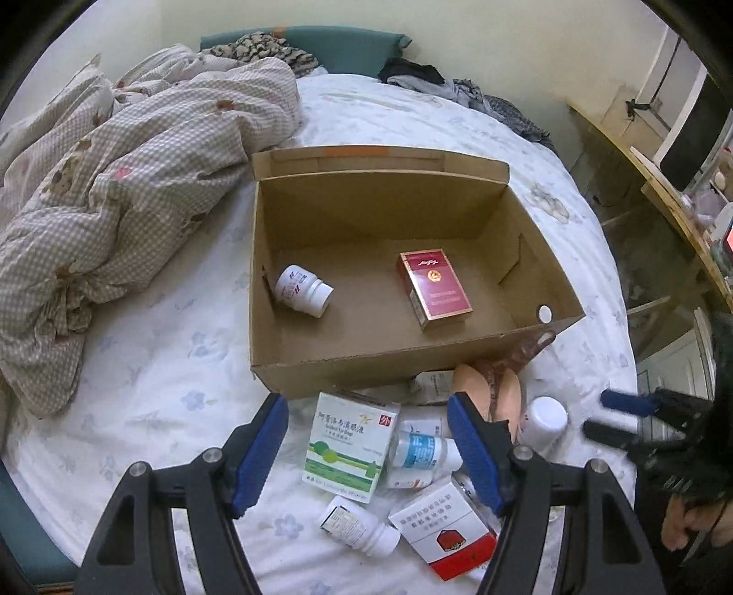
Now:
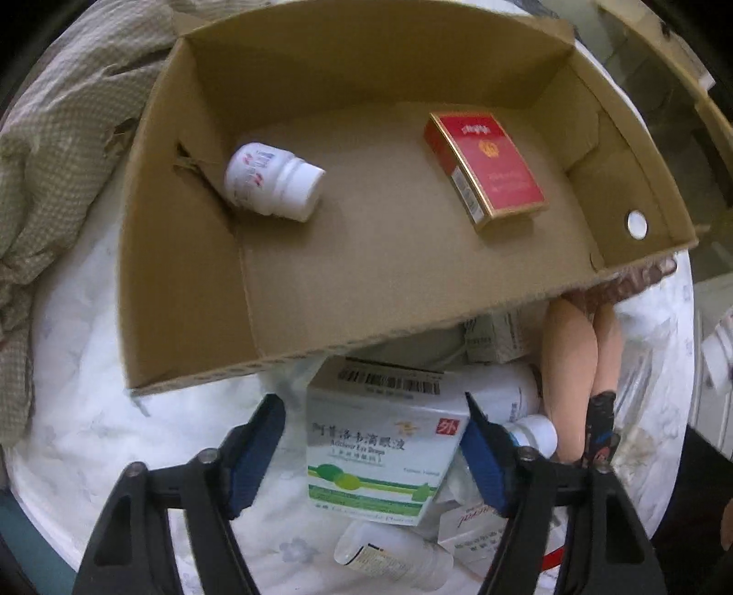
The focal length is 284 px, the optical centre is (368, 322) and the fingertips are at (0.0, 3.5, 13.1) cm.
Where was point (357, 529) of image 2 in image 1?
[331, 503]
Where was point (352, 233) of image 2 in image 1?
[345, 327]
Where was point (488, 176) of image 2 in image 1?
[430, 295]
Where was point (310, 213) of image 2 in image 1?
[322, 313]
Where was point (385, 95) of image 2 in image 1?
[375, 235]
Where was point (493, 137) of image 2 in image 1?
[439, 267]
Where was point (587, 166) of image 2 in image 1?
[512, 277]
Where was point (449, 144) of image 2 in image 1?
[408, 274]
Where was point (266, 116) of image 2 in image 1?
[298, 244]
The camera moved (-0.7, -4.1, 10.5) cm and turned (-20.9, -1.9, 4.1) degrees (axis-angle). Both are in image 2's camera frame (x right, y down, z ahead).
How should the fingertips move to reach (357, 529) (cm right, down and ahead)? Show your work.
In image 1: (331, 503)
Lens distortion: large, but it has little effect on this depth
Without the rotation = (331, 503) rotated by (20.9, 1.9, -4.1) degrees = (353, 382)
Parallax in y = 382 - 529 = -147 px
Pixels from centre = 382 - 322 = 60 px
Depth = (focal length * move down - pixels from centre * move ahead) / parallax = (284 * (-4.1) - 60 * 10.5) / (-147) = (-1164.4 - 630) / (-147) = -1794.4 / (-147) = 12.2 cm
Right of the camera ≈ -0.6 cm
Down from the camera ≈ 11.1 cm
Offset = (right, down, depth) - fingertips = (-0.6, 11.1, 12.2) - (0.0, 3.5, 13.1) = (-0.6, 7.6, -0.9) cm
Would the fingertips close on that exact spot? no
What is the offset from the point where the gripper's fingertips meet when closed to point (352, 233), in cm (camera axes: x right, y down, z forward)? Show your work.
In image 1: (345, 327)
Lens distortion: too large to triangulate
Estimated depth ≈ 15.7 cm
Right of the camera ≈ -0.9 cm
Down from the camera ≈ -5.1 cm
Offset = (right, down, depth) - fingertips = (-0.9, -5.1, 15.7) - (0.0, 3.5, 13.1) = (-0.9, -8.6, 2.6) cm
Would the fingertips close on that exact spot? no
